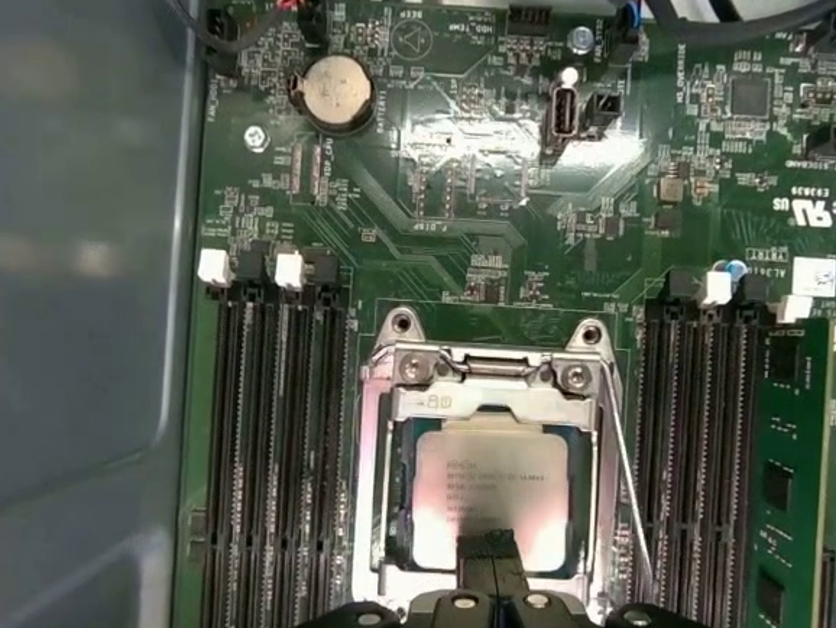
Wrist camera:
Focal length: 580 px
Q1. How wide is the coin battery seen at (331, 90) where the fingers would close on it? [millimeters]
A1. Around 24 millimeters, I'd say.

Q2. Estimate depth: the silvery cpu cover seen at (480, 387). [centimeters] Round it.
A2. 16 centimeters, roughly.

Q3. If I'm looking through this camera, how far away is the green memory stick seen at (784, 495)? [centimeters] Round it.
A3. The camera is 15 centimeters from the green memory stick seen at (784, 495).

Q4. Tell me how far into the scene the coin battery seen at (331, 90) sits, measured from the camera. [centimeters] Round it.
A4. That's 16 centimeters.

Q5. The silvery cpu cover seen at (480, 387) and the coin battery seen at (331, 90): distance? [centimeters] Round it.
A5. The distance is about 10 centimeters.

